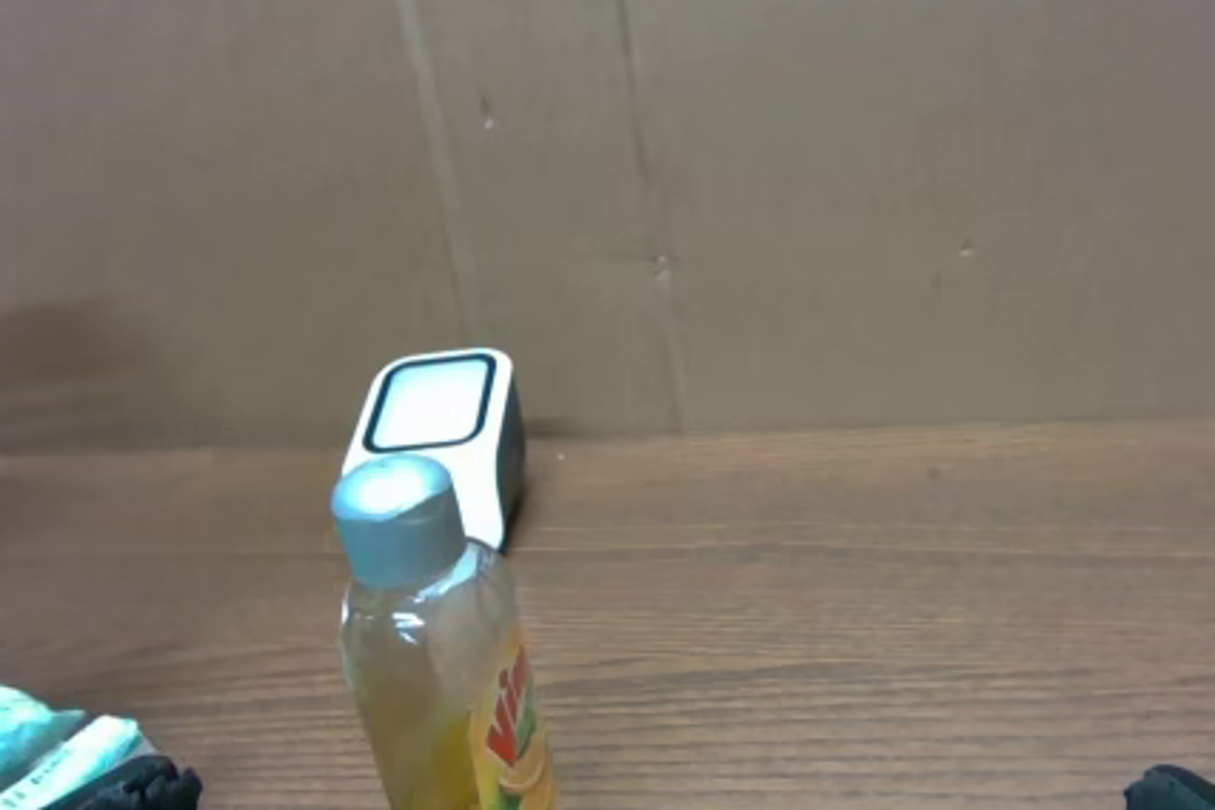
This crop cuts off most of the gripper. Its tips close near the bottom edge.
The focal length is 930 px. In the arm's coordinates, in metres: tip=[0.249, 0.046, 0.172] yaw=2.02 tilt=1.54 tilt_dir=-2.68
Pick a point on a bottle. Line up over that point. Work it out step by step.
Bottle: at (434, 646)
Spot straight below the gripper: below the image
Offset right in the image ≈ -0.075 m
Offset up in the image ≈ 0.126 m
Image right, in the arm's axes = (cos(yaw), sin(yaw)) = (cos(2.02), sin(2.02)) = (-0.434, 0.901)
Image up, in the arm's axes = (-sin(yaw), cos(yaw)) = (-0.901, -0.434)
Move = offset right × image right + offset up × image up = -0.075 × (-0.434, 0.901) + 0.126 × (-0.901, -0.434) = (-0.081, -0.122) m
Target = tip + move = (0.249, 0.046) + (-0.081, -0.122) = (0.168, -0.076) m
Distance to move = √((-0.081)² + (-0.122)²) = 0.146 m
Already lined up (within 0.02 m)? 0.146 ≥ 0.02, so no
